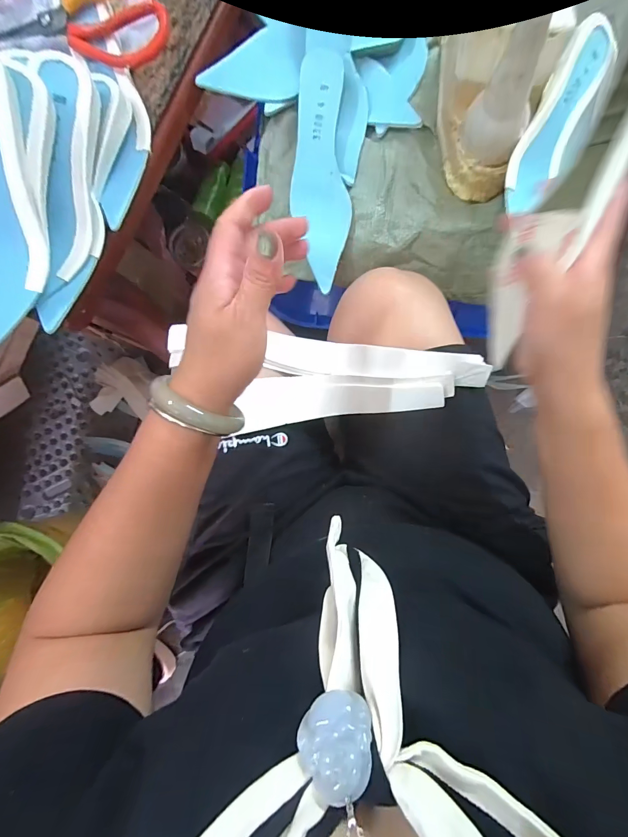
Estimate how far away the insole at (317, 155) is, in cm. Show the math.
Edges: (323, 48), (323, 292)
True size ≈ 30.2 cm
Size in pixels = 292 - 48 = 244 px
Focal length ≈ 350 px
Distance from the camera = focal length * true size / size in pixels = 350 * 30.2 / 244 = 43.3 cm
